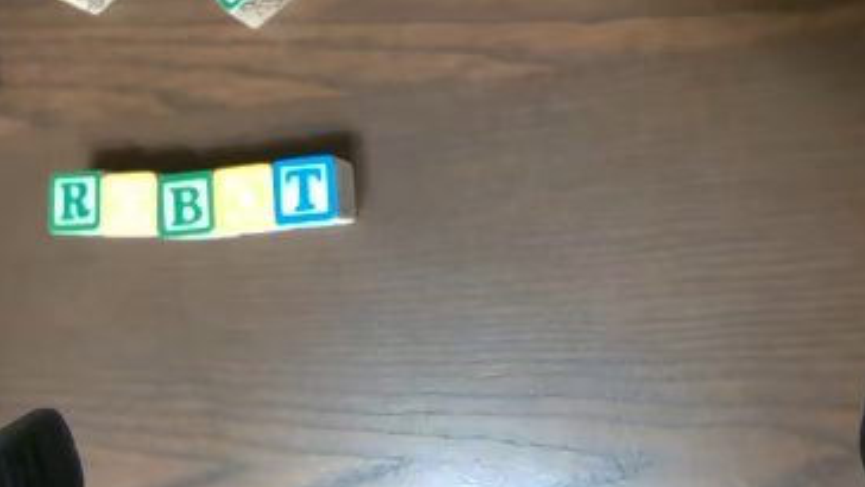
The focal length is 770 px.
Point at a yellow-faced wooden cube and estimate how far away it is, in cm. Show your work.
Position in the image: (129, 188)
Opposite edges: (129, 174), (129, 236)
Size in pixels = 236 - 174 = 62 px
True size: about 3.0 cm
Depth = focal length * true size / size in pixels = 770 * 3.0 / 62 = 37.3 cm
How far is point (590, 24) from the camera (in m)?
0.367
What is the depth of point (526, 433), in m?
0.353
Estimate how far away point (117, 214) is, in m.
0.375
